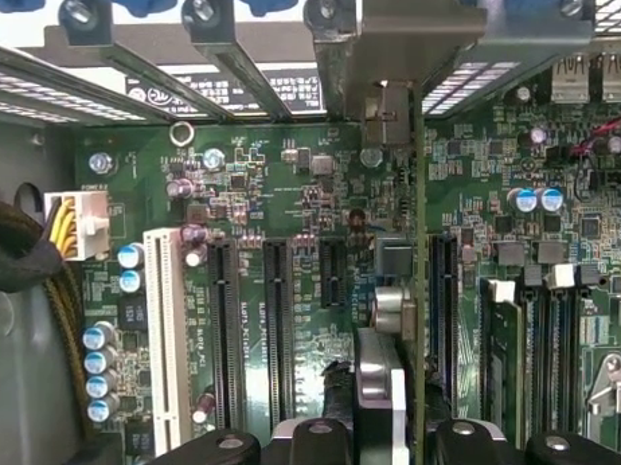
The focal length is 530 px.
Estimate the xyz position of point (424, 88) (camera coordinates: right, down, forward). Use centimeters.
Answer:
(2.9, -3.7, 13.1)

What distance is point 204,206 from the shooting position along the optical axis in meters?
0.199

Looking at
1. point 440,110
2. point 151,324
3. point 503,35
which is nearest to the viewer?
point 503,35

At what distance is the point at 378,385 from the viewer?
119 millimetres

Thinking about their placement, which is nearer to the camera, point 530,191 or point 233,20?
point 233,20

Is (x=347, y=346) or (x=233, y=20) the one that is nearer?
(x=233, y=20)

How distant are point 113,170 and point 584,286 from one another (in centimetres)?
17.6

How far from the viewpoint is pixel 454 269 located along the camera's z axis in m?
0.190

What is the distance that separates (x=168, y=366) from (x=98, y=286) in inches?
1.60

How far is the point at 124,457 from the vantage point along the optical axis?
8.12 inches

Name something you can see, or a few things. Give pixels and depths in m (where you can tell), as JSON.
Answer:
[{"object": "motherboard", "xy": [276, 206], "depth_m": 0.199}, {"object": "gpu", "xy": [390, 432]}]

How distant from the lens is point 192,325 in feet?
0.665

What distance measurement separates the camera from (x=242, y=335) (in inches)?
7.99

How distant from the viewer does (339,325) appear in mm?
201

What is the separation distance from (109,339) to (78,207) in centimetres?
5.3

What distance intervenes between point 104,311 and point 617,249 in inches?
7.72

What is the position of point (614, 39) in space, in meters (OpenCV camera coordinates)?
(0.093, -0.059, 0.153)

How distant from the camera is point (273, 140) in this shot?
7.76 inches
